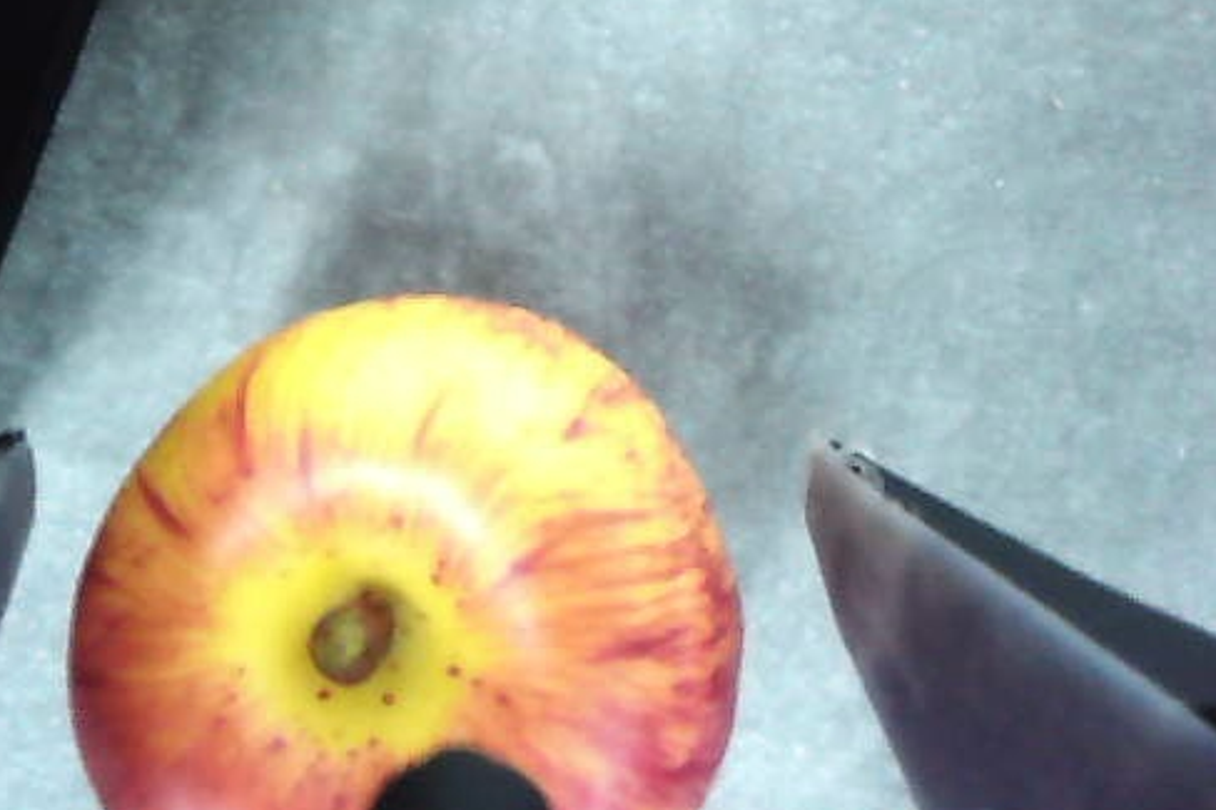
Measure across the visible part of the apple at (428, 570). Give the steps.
Real span ≈ 6.5 cm
Edges: (85, 570), (731, 570)
Apparent span = 731 - 85 = 646 px
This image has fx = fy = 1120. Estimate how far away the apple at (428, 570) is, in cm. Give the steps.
Depth = focal length · real span / apparent span = 1120 · 6.5 / 646 = 11.3 cm
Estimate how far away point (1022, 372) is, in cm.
16.2
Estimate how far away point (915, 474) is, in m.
0.161
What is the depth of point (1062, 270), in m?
0.163
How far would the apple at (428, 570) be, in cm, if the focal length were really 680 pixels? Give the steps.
Depth = focal length · real span / apparent span = 680 · 6.5 / 646 = 6.8 cm
